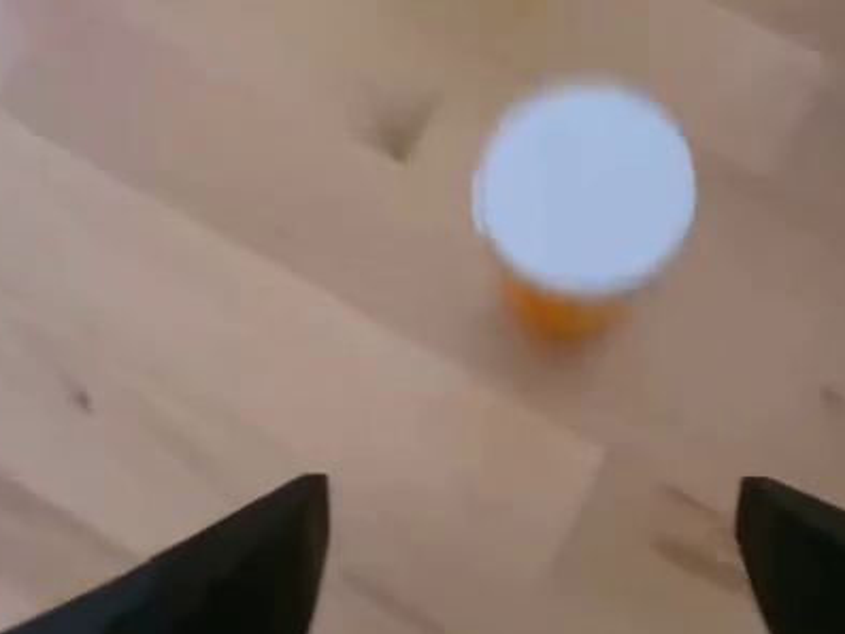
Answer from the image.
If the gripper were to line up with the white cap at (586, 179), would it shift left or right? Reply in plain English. For alignment with the white cap at (586, 179), the direction of travel is right.
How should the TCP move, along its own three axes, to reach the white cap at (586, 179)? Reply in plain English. The hand-frame displacement from the fingertips to the white cap at (586, 179) is 0.4 inches right, 1.8 inches up and 1.9 inches forward.
